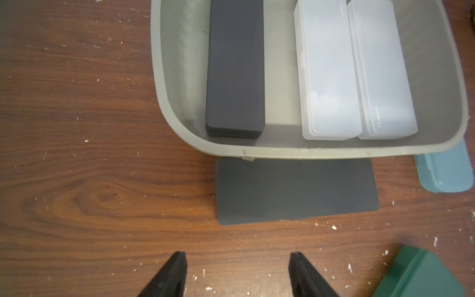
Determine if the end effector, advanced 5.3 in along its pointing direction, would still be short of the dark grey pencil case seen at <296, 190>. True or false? false
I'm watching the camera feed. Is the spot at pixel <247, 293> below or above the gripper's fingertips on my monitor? below
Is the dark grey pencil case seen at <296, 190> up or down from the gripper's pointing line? down
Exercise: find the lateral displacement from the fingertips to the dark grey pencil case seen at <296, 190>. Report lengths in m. right by 0.068 m
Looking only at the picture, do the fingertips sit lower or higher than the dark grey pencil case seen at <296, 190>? lower
